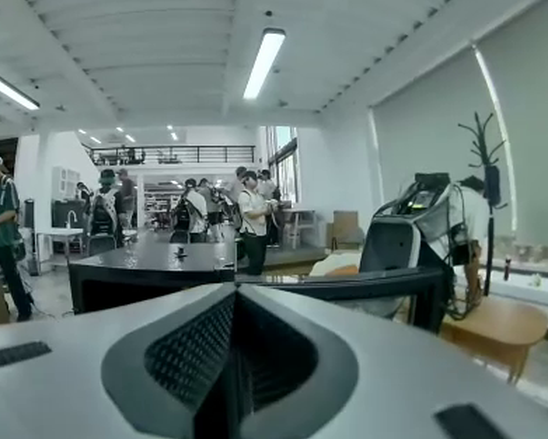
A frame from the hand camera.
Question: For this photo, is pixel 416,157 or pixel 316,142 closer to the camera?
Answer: pixel 416,157

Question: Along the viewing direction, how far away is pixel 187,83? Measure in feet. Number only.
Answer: 7.4

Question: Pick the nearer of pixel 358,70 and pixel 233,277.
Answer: pixel 233,277

